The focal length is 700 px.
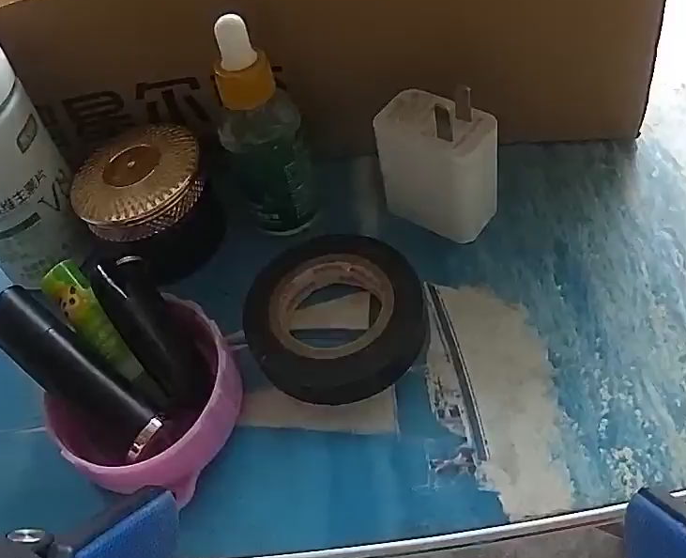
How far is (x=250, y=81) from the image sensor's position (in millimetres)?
253

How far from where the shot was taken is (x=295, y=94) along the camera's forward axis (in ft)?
1.003

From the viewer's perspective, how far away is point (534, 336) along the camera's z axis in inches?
10.43

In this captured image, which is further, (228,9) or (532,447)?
(228,9)

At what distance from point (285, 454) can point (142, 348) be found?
65 millimetres

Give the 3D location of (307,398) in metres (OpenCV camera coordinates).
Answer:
(-0.013, 0.044, 0.255)

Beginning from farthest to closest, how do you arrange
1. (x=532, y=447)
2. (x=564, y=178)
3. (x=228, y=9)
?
(x=564, y=178) > (x=228, y=9) > (x=532, y=447)

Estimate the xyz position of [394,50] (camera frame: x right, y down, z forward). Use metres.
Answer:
(0.021, -0.097, 0.286)

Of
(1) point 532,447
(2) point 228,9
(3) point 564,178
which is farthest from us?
(3) point 564,178

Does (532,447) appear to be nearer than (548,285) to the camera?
Yes

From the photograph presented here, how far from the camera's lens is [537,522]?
8.70 inches

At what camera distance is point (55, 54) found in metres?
0.281

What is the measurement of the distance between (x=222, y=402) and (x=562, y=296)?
0.459 ft

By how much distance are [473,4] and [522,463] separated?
0.587 ft

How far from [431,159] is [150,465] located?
15.2 cm

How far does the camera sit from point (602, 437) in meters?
0.236

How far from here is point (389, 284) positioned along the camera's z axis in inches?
10.37

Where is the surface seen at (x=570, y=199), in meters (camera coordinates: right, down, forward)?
(0.102, -0.037, 0.305)

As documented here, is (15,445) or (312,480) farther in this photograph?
(15,445)

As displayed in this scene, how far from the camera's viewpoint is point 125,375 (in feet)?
0.816

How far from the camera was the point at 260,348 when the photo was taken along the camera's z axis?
0.258 m

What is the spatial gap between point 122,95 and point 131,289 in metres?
0.106

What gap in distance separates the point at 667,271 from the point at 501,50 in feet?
0.386
